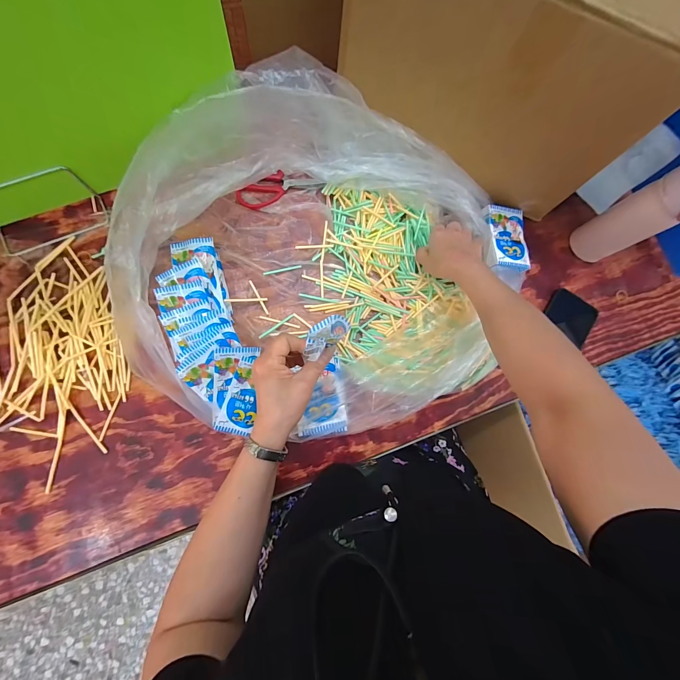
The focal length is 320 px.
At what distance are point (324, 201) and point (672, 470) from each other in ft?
1.682

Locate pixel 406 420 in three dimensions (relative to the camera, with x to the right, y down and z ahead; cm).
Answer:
(10.1, 12.2, 48.3)

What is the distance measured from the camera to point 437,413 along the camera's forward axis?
0.489m

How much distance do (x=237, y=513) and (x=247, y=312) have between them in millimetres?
273

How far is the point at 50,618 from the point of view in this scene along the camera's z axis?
36.62 inches

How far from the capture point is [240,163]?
438 mm

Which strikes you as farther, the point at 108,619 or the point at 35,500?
the point at 108,619

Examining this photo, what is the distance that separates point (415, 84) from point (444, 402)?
1.428ft

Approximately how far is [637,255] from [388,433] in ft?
1.843

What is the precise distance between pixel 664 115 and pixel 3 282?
0.865 meters

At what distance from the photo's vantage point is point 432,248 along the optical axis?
458mm

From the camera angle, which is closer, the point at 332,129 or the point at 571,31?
the point at 571,31

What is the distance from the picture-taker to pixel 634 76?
337mm

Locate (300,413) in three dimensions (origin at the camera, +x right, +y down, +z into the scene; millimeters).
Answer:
(-43, 80, 349)

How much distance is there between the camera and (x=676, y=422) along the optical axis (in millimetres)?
725

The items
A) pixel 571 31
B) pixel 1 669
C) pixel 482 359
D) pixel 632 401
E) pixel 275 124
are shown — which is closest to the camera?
pixel 571 31

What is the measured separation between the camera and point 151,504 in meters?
0.437

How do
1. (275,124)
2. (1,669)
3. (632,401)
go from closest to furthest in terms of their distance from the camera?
(275,124), (632,401), (1,669)

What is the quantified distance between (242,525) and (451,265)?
391 mm

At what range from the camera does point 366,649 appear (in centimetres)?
18.4

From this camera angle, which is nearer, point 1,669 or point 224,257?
point 224,257

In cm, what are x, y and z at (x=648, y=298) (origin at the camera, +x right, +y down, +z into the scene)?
(54.6, -7.3, 56.4)

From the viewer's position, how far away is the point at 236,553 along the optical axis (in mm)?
322
